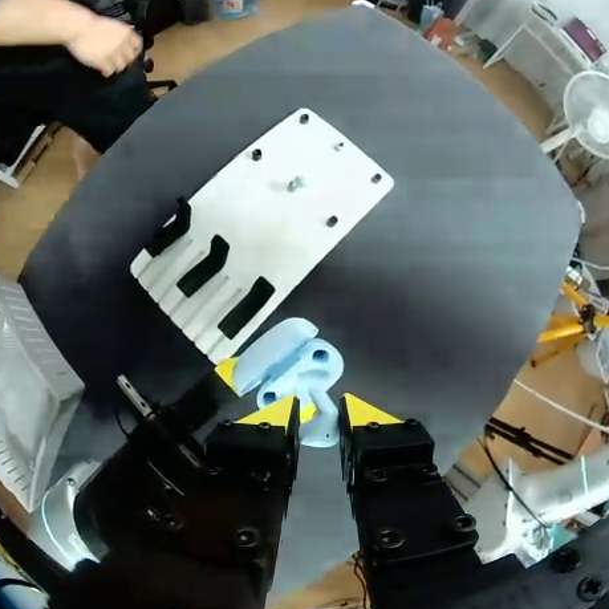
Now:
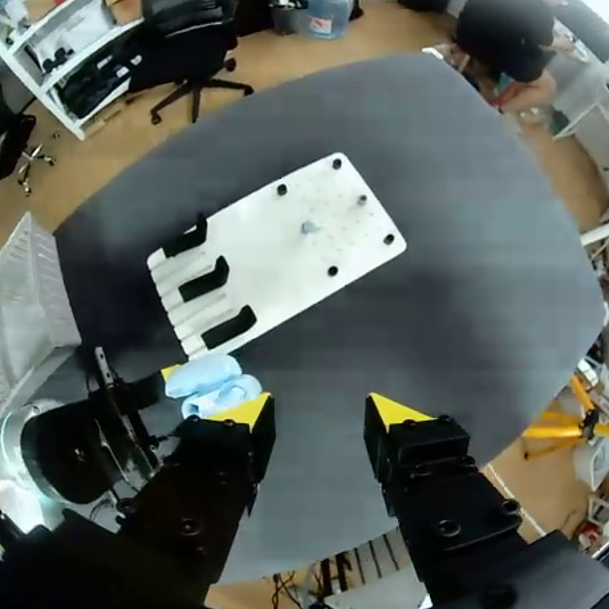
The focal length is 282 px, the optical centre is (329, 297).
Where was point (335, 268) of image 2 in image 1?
[334, 218]
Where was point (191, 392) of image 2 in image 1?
[262, 379]
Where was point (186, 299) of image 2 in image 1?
[188, 294]
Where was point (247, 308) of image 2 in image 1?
[261, 280]
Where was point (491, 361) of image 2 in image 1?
[498, 275]
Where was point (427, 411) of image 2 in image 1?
[457, 336]
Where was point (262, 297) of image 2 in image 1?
[268, 266]
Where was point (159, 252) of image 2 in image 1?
[143, 254]
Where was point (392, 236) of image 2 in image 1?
[378, 175]
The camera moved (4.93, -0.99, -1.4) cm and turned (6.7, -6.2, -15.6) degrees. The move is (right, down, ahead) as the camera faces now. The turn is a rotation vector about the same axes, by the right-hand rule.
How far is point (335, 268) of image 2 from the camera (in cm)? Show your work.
Same point in image 1: (334, 218)
Lens distortion: small
Without the rotation = (334, 218) rotated by (-6.7, 6.2, 15.6) degrees = (380, 260)
Parallax in x = 380 - 335 = 45 px
Pixels from centre = 380 - 329 = 51 px
Depth = (focal length * move right - pixels from centre * move ahead) / parallax = (282 * 4.93 - 51 * (-1.4)) / 45 = (1390.26 - (-71.4)) / 45 = 1461.66 / 45 = 32.5 cm
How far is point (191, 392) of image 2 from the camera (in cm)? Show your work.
Same point in image 1: (262, 379)
Lens distortion: too large to triangulate
Estimated depth: about 14.2 cm
